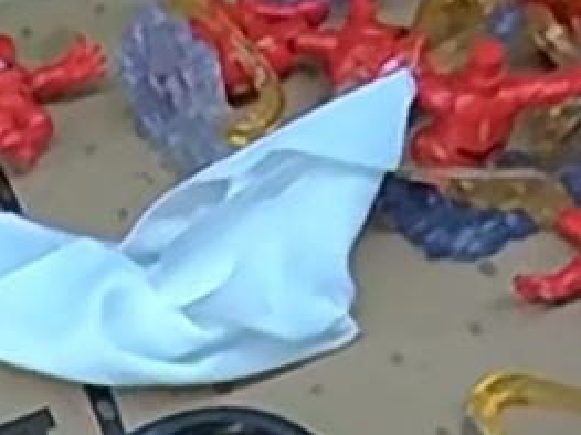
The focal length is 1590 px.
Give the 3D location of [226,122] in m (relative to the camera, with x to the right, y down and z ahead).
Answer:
(-0.015, -0.021, 0.360)

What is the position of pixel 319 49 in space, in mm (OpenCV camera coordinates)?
(7, -40, 387)

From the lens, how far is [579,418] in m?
0.346

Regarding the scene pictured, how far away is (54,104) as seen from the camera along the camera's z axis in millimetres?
382

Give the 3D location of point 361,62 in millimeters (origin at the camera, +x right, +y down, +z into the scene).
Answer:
(16, -36, 380)

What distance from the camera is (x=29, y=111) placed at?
36.6 centimetres

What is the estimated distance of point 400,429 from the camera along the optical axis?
13.43 inches

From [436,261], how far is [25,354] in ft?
0.324

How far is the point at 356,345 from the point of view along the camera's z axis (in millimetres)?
351

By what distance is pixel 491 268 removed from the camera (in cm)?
36.9

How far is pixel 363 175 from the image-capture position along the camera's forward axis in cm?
34.0

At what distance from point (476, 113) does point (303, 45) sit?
5.7cm

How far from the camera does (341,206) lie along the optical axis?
1.116 ft

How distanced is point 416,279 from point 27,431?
0.312 feet

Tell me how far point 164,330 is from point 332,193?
46 mm

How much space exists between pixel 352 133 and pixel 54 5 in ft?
0.343

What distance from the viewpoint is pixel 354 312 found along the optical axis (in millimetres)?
352

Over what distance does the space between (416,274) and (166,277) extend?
6.6 cm
